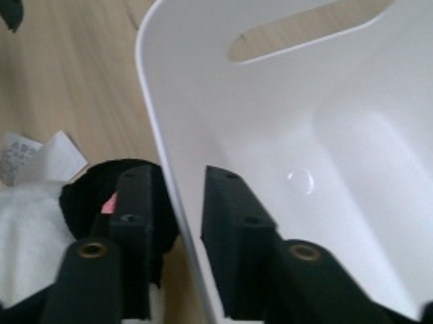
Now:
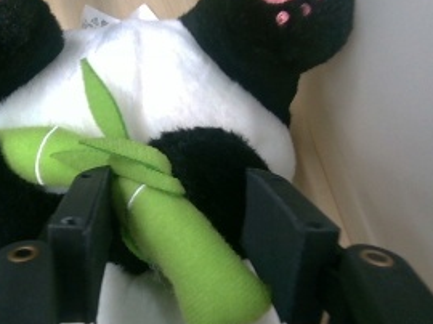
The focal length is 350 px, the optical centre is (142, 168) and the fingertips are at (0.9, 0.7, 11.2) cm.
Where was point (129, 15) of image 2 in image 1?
[46, 137]
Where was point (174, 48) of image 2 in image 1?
[43, 242]
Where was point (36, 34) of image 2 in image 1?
out of view
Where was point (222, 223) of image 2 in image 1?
out of view
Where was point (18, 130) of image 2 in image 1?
out of view
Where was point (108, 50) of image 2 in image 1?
out of view
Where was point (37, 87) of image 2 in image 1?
out of view
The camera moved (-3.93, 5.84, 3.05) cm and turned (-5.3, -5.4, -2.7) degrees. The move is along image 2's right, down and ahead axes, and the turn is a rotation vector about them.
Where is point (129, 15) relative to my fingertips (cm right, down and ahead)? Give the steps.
Match in image 1: (46, 137)
Lens distortion: small
Corrected for the turn = (46, 137) rotated by (5.3, 5.4, 2.7) degrees = (82, 101)
Disparity in y = 101 - 15 = 86 px
Pixels from centre = 101 - 168 = -67 px
Depth = (focal length * move down - pixels from centre * move ahead) / disparity = (350 * 5.84 - (-67) * 3.05) / 86 = (2044 - (-204.35)) / 86 = 2248.35 / 86 = 26.1 cm
Right of the camera = (x - centre x) * depth / focal length = (129 - 142) * 26.1 / 350 = -1.0 cm
Down from the camera = (y - centre y) * depth / focal length = (15 - 168) * 26.1 / 350 = -11.4 cm
From the fingertips = (right, down, depth) - fingertips = (-1.0, -11.4, 26.1) - (0.9, 0.7, 11.2) = (-1.9, -12.1, 14.9) cm
If I closed now, would that point be between the fingertips? no
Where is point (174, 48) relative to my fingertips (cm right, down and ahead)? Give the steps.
Match in image 1: (43, 242)
Lens distortion: small
Corrected for the turn = (43, 242) rotated by (5.3, 5.4, 2.7) degrees = (76, 204)
Disparity in y = 204 - 48 = 156 px
Pixels from centre = 204 - 168 = 36 px
Depth = (focal length * move down - pixels from centre * move ahead) / disparity = (350 * 5.84 - 36 * 3.05) / 156 = (2044 - 109.8) / 156 = 1934.2 / 156 = 12.4 cm
Right of the camera = (x - centre x) * depth / focal length = (174 - 142) * 12.4 / 350 = 1.1 cm
Down from the camera = (y - centre y) * depth / focal length = (48 - 168) * 12.4 / 350 = -4.3 cm
From the fingertips = (right, down, depth) - fingertips = (1.1, -4.3, 12.4) - (0.9, 0.7, 11.2) = (0.2, -5.0, 1.2) cm
If I closed now, would that point be between the fingertips? no
